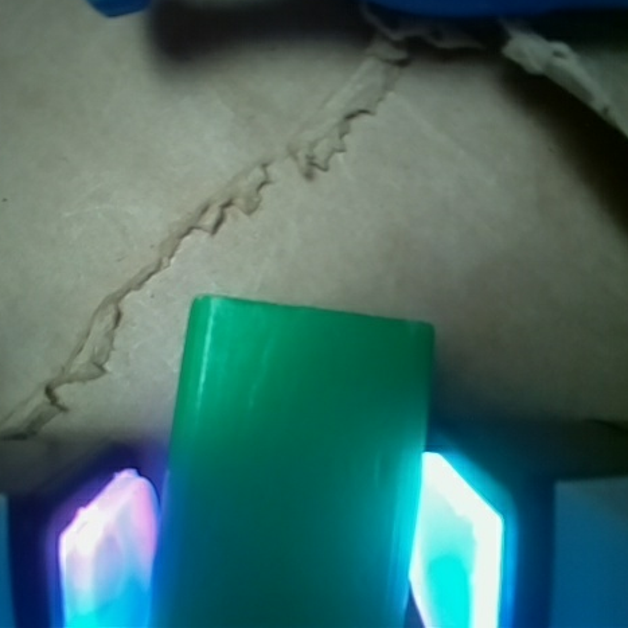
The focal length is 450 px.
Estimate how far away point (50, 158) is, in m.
0.071
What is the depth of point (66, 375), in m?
0.068
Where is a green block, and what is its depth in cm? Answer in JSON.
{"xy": [291, 499], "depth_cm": 5.1}
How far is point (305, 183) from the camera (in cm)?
6.8
